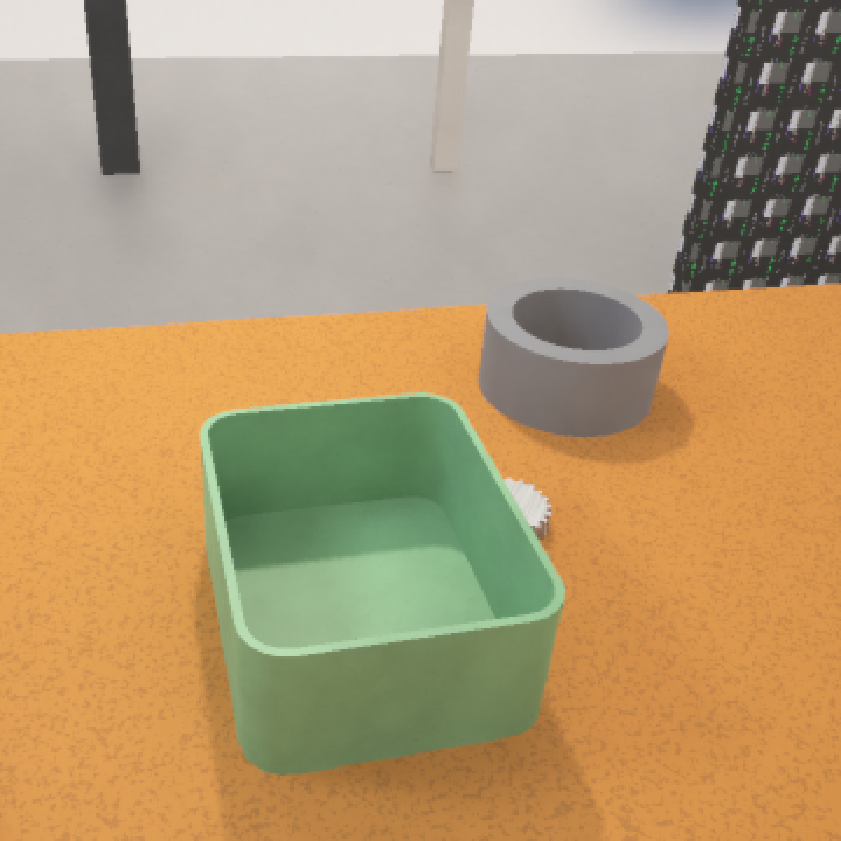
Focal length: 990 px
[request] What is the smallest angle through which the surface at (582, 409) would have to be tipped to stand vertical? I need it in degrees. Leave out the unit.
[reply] 0
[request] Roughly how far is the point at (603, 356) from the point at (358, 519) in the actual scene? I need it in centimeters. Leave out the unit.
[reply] 16.9
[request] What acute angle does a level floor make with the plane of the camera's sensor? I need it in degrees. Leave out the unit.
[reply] 56
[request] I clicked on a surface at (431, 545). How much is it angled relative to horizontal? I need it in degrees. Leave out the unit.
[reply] 0
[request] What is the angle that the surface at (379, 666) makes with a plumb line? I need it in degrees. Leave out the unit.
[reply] 0
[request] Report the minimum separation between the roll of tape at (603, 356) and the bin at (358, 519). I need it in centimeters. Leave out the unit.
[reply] 9.3
